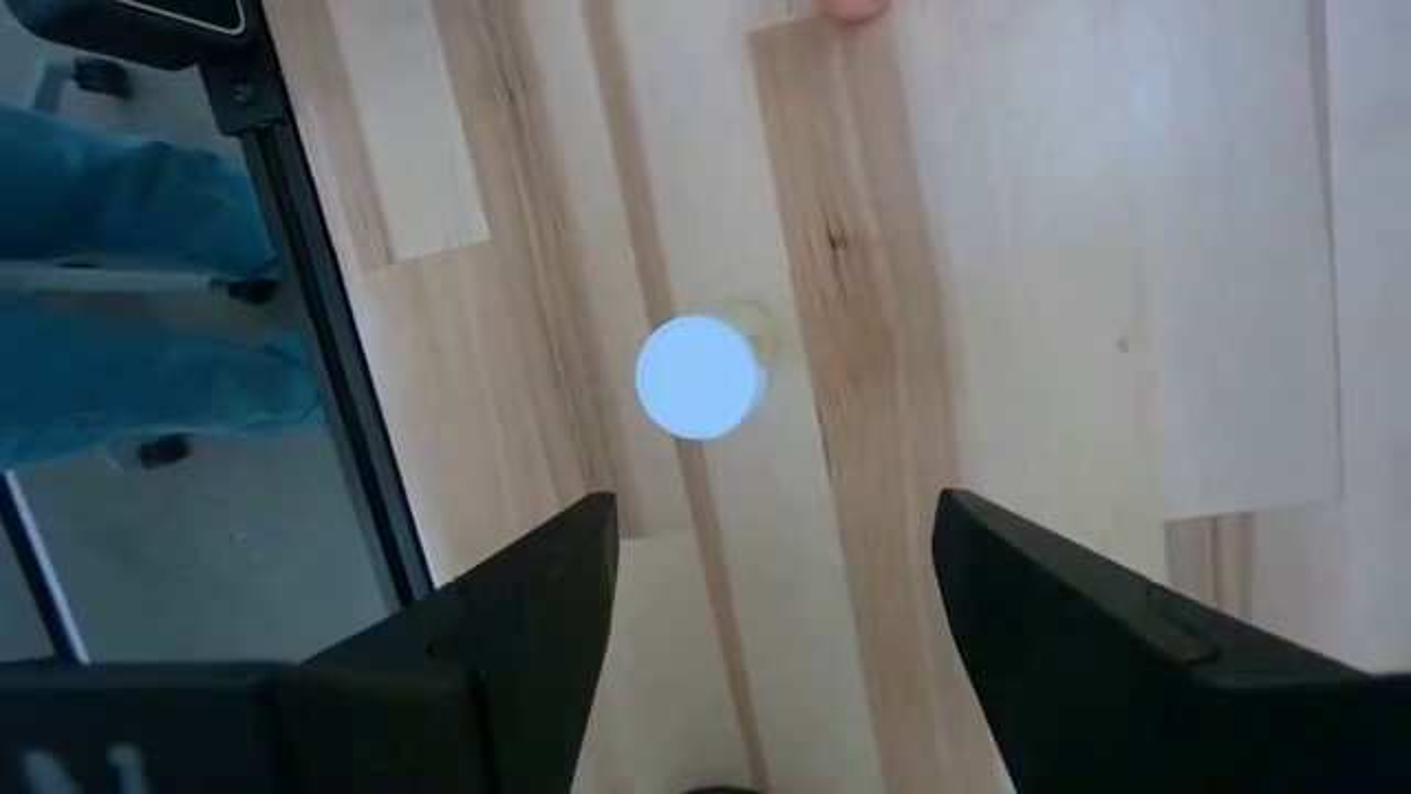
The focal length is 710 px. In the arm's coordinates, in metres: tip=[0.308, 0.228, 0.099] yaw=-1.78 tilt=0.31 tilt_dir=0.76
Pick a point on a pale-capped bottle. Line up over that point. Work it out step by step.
Pale-capped bottle: pixel (704, 378)
Where the gripper would land: (839, 401)
Error right in the picture ≈ -0.023 m
Error up in the picture ≈ 0.016 m
Picture right, in the arm's axes = (cos(yaw), sin(yaw)) = (cos(-1.78), sin(-1.78)) = (-0.208, -0.978)
Picture up, in the arm's axes = (-sin(yaw), cos(yaw)) = (0.978, -0.208)
Move = error right × picture right + error up × picture up = -0.023 × (-0.208, -0.978) + 0.016 × (0.978, -0.208) = (0.020, 0.019) m
Goal = tip + move = (0.308, 0.228) + (0.020, 0.019) = (0.328, 0.247) m
Distance to move = √(0.020² + 0.019²) = 0.028 m
Lined up before moving (within 0.02 m)? 0.028 ≥ 0.02, so no
